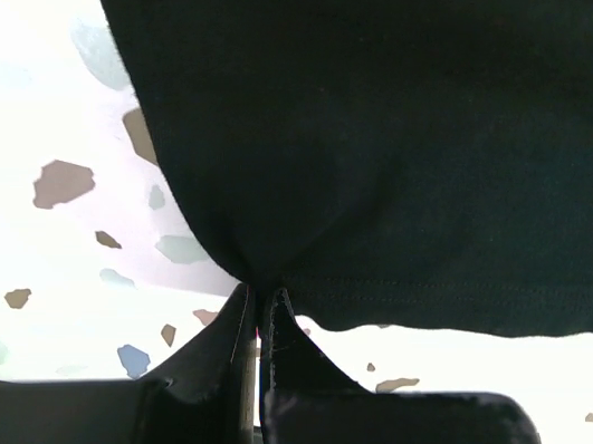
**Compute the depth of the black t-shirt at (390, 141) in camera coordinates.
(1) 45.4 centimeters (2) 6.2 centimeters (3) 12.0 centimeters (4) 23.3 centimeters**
3

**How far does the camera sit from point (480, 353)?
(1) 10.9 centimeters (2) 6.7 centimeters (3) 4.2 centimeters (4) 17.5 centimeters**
4

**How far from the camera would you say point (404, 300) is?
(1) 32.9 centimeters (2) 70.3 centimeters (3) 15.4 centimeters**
3

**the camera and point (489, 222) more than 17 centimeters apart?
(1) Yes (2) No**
2

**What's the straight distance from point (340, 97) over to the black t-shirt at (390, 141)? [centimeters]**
1.9 centimeters

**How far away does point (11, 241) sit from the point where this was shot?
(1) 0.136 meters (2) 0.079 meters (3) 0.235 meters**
1

